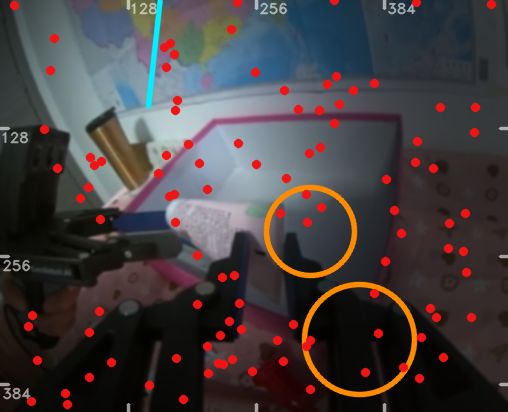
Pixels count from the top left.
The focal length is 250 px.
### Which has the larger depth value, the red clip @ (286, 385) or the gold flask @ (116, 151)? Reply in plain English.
The more distant is the gold flask.

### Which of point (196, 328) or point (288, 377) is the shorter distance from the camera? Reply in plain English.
Point (196, 328), by the look of it.

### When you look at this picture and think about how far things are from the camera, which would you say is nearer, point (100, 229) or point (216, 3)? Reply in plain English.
Closer: point (100, 229)

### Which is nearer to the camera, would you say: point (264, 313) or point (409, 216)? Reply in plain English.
That's point (264, 313).

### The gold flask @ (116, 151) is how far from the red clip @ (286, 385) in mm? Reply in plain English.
Straight line: 544 millimeters.

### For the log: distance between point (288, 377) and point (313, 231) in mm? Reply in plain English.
Around 178 millimeters, point to point.

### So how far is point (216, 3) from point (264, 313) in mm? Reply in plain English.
My estimate is 379 millimeters.

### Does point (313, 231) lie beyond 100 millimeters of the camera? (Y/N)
Y

